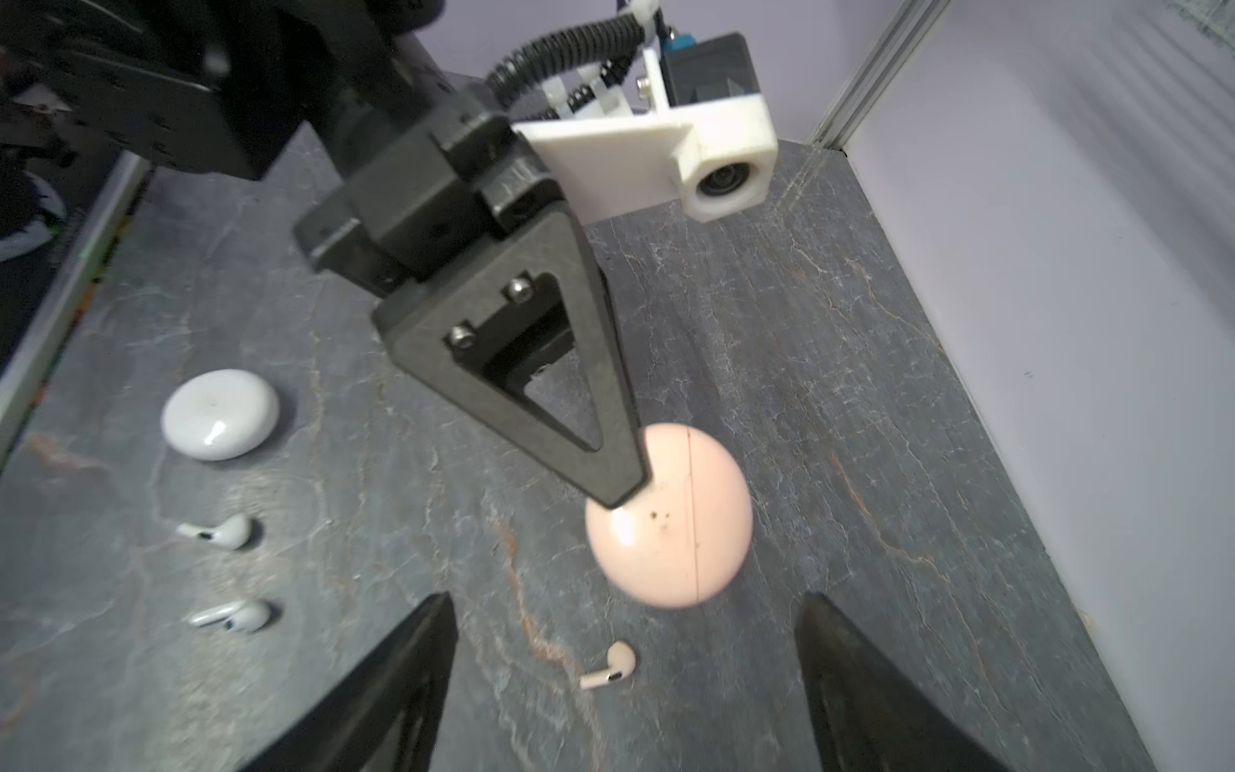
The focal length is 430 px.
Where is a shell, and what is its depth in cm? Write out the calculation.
Position in the image: (691, 508)
Endpoints: (622, 589), (728, 452)
Size in the image = sqrt((728 - 622)^2 + (589 - 452)^2) = 173 px
Physical size ≈ 4.9 cm
Distance from the camera = focal length * physical size / size in the image = 430 * 4.9 / 173 = 12.2 cm
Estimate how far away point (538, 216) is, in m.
0.11
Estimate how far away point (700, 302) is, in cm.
40.1
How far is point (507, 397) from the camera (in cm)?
11.5
